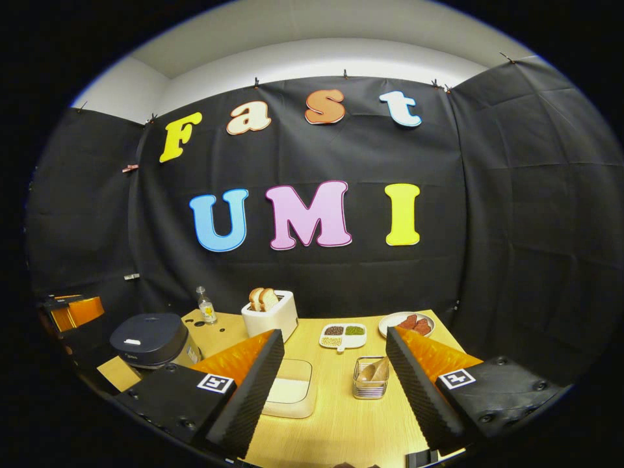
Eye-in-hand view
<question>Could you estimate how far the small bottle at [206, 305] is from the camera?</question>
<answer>75.4 centimeters</answer>
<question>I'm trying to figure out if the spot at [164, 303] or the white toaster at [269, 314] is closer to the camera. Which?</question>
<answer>the white toaster at [269, 314]</answer>
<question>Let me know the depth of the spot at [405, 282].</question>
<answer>89.1 centimeters</answer>
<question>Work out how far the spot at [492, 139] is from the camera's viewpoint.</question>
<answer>64.0 centimeters</answer>
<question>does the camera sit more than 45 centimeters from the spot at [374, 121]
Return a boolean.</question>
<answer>true</answer>
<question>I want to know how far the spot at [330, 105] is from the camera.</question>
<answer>89.8 centimeters</answer>
